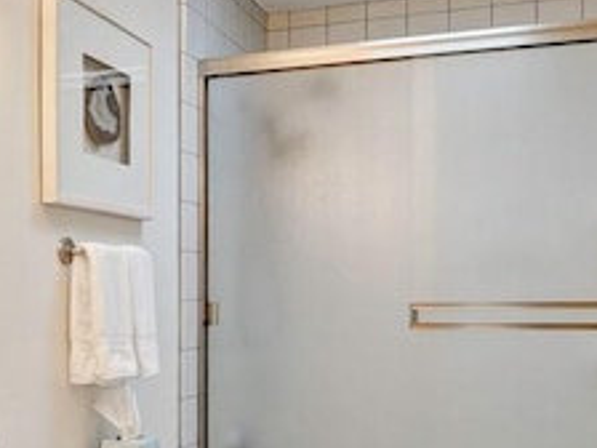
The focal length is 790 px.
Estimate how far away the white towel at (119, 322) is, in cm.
190.4
